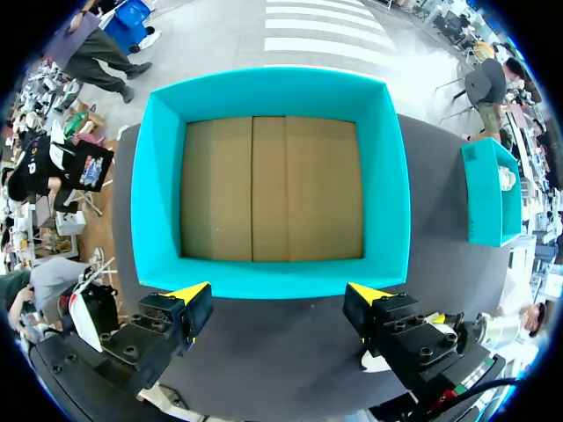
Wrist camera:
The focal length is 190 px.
- Which is farther from the spot the photo was taken from, point <380, 272> or point <401, 262>?
- Point <380, 272>.
- Say the depth of point <149, 200>. Measure in inches.
- 9.1 inches.
- How far away does point <172, 89> sit from the point where this was shot? Measure in inches.
- 8.2 inches.
- Distance from camera to point <205, 246> minus distance to point <190, 94>: what is it? Measure in inches.
- 3.9 inches.
- Please tell me the depth of point <289, 264> as seen from the camera. Measure in inches.
- 12.4 inches.
- Based on this photo, what's the distance between point <380, 272> and point <172, 89>? Measure in inches.
- 16.9 inches.
